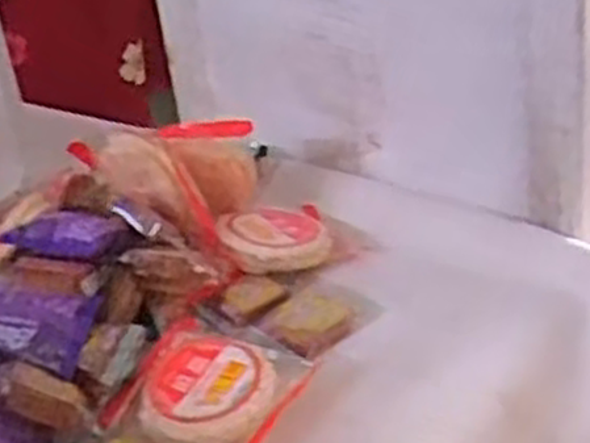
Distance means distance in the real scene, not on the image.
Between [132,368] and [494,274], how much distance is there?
24.5 centimetres

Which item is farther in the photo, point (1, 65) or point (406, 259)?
point (1, 65)

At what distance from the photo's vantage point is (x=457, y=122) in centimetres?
72.0

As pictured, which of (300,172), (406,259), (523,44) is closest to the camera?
(523,44)

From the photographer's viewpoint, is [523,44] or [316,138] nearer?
[523,44]

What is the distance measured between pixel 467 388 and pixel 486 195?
0.548ft

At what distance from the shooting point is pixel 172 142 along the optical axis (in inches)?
27.30

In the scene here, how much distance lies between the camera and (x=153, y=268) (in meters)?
0.636

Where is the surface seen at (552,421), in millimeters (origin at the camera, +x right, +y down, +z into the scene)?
(148, 115, 586)

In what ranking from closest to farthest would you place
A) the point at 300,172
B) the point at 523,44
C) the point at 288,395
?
1. the point at 288,395
2. the point at 523,44
3. the point at 300,172

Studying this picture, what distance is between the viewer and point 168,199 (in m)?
0.676

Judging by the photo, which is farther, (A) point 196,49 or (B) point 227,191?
(A) point 196,49

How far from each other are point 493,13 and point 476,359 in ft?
0.722

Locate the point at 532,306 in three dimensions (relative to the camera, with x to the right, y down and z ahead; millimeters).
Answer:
(151, 54, 646)

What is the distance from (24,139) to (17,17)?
1.222ft

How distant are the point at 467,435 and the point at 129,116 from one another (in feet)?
2.579

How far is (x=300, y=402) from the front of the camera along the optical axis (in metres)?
0.573

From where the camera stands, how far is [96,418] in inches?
22.54

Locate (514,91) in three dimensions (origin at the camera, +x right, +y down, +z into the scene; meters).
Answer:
(0.144, -0.085, 0.666)

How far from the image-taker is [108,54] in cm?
123.5

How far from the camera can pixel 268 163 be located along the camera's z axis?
0.815 metres

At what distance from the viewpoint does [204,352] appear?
60.0 cm

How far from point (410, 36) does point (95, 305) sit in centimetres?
28.9
